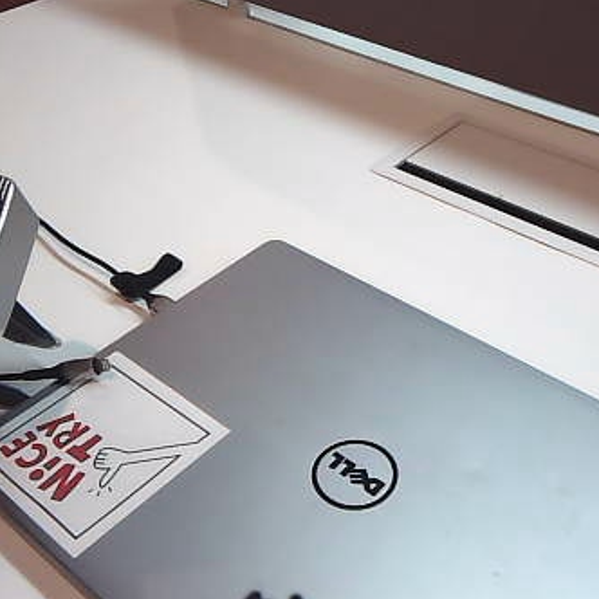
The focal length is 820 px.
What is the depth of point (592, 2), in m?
0.591
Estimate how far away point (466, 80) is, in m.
0.722
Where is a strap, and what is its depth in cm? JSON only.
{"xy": [132, 280], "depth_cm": 51.0}
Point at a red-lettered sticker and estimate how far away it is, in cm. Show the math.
Pixel: (92, 451)
Opposite edges: (16, 506), (165, 385)
Apparent span = √((165 − 16)² + (506 − 385)²) = 192 px
Real span ≈ 9.1 cm
Depth = focal length × real span / apparent span = 820 × 9.1 / 192 = 38.9 cm
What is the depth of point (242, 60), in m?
0.781
